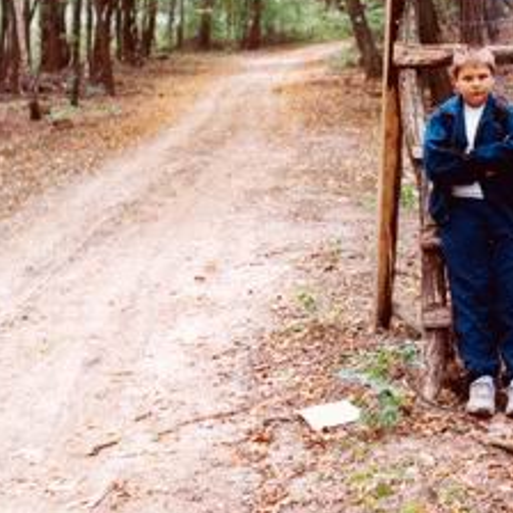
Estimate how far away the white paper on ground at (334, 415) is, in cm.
545.1
